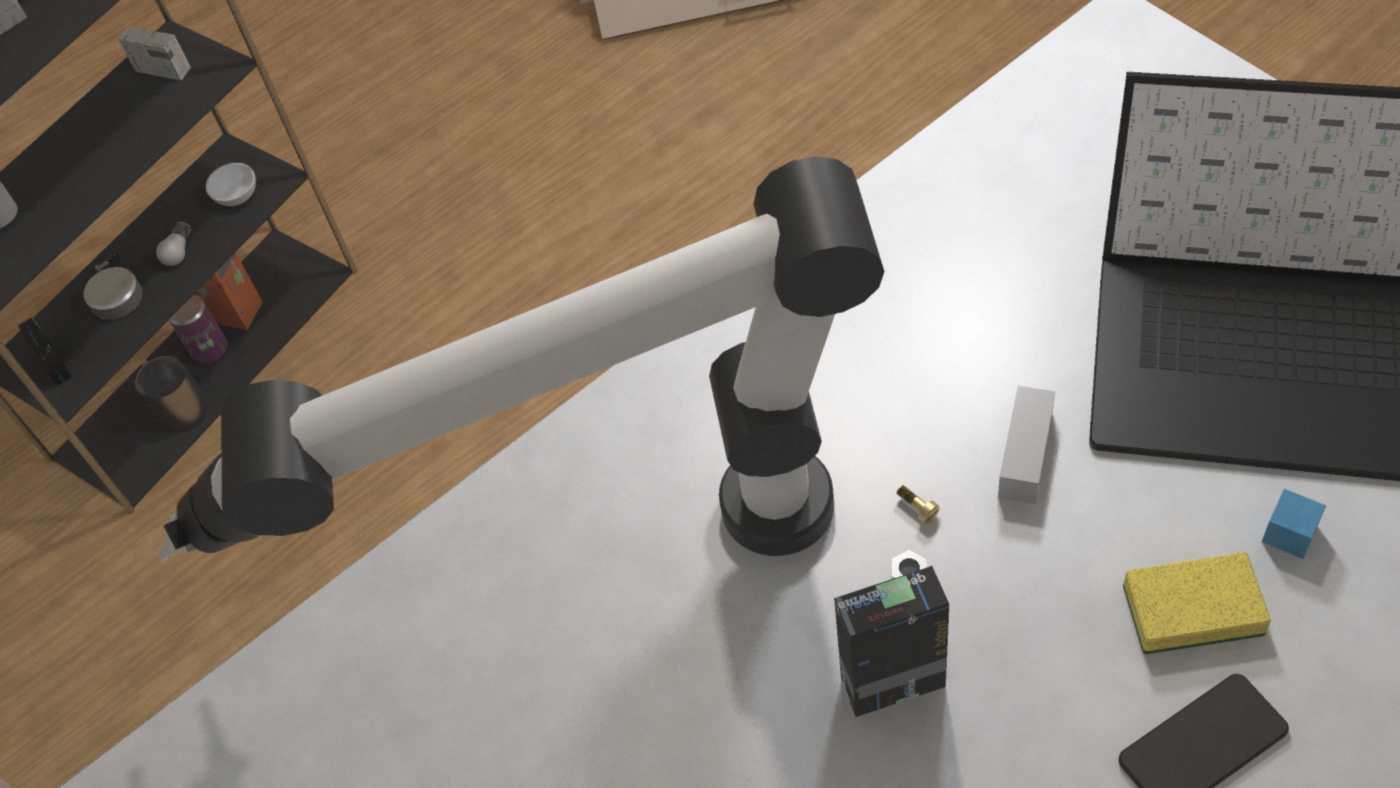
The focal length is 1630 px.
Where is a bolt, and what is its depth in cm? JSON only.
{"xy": [919, 504], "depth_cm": 157.8}
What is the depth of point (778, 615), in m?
1.547
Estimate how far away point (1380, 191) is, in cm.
161.1
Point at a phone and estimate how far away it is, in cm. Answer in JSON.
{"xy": [1206, 739], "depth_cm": 142.7}
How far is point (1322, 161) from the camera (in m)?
1.605
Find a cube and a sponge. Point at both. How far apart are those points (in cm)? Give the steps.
Cube: pixel (1293, 523), depth ≈ 149.9 cm
Sponge: pixel (1196, 603), depth ≈ 147.7 cm
Difference in the image plane ≈ 12.0 cm
Depth difference = 149.9 − 147.7 = 2.2 cm
Distance = √(difference in the image plane² + depth difference²) = √(12.0² + 2.2²) = 12.2 cm
